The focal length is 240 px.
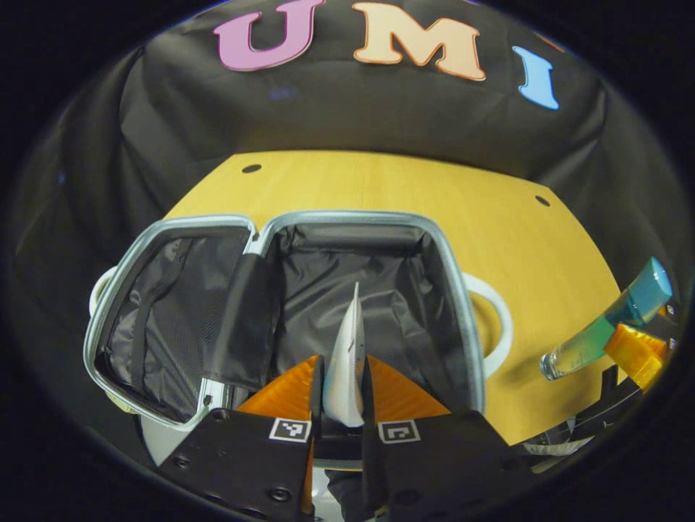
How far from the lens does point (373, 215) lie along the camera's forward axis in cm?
27.9

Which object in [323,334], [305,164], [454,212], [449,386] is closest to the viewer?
[449,386]

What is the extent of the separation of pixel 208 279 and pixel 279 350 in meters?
0.146

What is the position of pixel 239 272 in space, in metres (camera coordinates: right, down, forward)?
(-0.113, 0.014, 0.223)

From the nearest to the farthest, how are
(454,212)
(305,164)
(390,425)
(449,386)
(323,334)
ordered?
1. (390,425)
2. (449,386)
3. (323,334)
4. (454,212)
5. (305,164)

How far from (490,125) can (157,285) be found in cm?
85.2

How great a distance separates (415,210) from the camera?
0.412 metres

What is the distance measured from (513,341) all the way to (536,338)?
48 millimetres

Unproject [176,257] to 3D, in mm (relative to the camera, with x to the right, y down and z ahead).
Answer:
(-270, -8, 294)

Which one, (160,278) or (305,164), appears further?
(305,164)

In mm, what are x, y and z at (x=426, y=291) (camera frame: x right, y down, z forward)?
(97, 42, 272)

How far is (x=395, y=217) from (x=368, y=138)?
0.416m

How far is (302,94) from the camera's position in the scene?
433 mm

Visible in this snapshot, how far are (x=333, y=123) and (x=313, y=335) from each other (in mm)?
573

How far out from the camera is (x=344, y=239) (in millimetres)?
300

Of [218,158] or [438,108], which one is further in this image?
[218,158]

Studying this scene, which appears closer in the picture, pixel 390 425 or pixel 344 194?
pixel 390 425

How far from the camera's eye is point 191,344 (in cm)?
20.9

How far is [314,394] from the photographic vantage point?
8.9 centimetres

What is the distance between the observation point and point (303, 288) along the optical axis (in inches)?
11.27

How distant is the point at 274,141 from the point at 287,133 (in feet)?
0.166

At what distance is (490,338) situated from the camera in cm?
24.4

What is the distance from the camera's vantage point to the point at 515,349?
0.750ft
